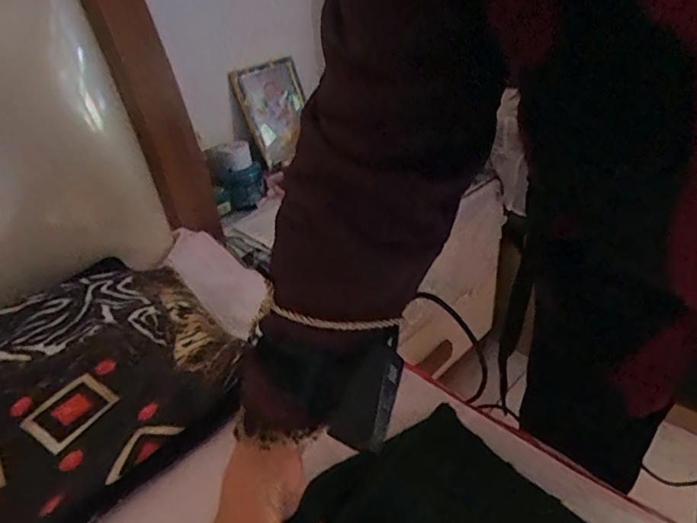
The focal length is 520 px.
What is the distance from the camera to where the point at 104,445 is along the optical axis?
45.3cm

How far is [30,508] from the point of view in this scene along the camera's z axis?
15.89 inches

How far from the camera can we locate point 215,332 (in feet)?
1.795

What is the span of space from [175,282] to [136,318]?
0.091 meters

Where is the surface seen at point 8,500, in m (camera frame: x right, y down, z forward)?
(-0.272, 0.191, 0.413)

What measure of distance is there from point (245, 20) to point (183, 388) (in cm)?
81.8

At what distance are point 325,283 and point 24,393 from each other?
0.333m

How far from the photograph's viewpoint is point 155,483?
0.451 meters

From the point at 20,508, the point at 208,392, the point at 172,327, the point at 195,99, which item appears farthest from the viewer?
the point at 195,99

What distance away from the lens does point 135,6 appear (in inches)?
31.62

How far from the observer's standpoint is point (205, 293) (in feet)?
2.243

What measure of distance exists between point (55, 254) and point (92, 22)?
678 millimetres

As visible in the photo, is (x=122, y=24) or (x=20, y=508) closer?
(x=20, y=508)

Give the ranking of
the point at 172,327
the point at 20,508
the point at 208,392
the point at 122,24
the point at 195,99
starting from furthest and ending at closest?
the point at 195,99, the point at 122,24, the point at 172,327, the point at 208,392, the point at 20,508

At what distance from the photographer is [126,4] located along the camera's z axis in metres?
0.775

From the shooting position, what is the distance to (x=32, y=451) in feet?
1.462

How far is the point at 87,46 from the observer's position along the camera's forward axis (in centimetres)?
76.8

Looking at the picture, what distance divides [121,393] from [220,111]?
0.592 metres

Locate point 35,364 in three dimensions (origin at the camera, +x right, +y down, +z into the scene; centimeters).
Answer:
(-30.8, 10.1, 50.9)

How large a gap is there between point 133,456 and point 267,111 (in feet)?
2.433

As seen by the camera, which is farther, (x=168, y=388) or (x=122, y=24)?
(x=122, y=24)

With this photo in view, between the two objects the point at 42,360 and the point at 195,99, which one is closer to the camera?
the point at 42,360

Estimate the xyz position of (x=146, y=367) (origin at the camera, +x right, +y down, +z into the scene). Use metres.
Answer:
(-0.204, 0.107, 0.523)
